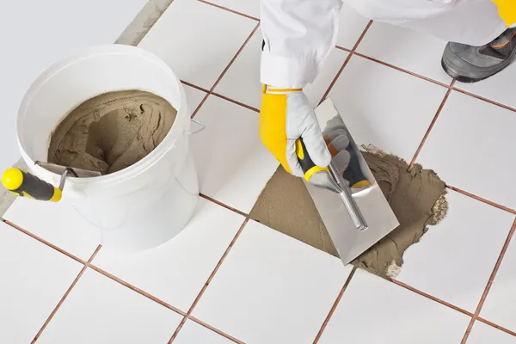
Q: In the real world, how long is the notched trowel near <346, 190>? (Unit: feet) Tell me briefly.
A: around 0.9 ft
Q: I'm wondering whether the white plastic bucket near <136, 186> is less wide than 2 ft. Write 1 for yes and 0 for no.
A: 1
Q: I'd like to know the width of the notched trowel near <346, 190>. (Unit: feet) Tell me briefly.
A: About 0.4 ft across.
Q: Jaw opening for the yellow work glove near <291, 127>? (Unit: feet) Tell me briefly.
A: Close to 0.3 ft.
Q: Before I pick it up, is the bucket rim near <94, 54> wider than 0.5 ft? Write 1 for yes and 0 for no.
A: 1
